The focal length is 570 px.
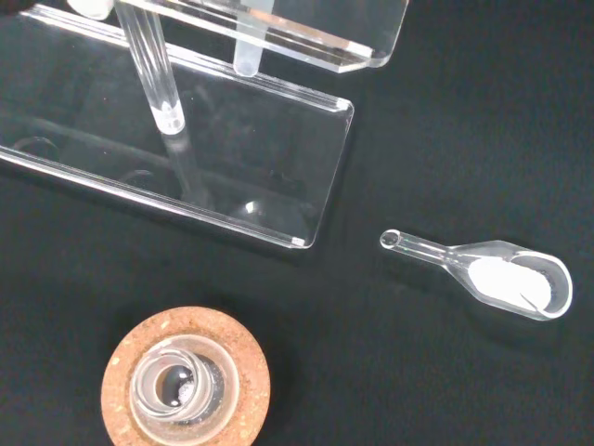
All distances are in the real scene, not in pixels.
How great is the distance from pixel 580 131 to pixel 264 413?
0.253 metres

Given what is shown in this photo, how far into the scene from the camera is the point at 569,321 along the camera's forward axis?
319 millimetres

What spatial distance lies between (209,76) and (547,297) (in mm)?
231

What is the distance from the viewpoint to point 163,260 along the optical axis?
1.019 feet

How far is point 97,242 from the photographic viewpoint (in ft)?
1.020

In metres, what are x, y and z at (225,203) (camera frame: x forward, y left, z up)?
(0.322, 0.042, 0.011)

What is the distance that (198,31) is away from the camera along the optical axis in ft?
1.153

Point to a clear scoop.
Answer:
(502, 276)

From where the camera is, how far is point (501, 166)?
342 millimetres

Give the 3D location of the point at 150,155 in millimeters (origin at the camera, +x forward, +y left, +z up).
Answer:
(326, 86, 39)

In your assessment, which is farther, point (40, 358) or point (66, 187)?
point (66, 187)

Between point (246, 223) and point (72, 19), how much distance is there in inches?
6.51

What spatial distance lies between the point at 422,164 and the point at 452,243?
0.050 metres

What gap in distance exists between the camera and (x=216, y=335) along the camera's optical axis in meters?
0.278

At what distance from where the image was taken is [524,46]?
36.6cm

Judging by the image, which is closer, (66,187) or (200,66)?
(66,187)

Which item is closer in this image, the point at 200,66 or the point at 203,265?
the point at 203,265

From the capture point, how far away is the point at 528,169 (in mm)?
343
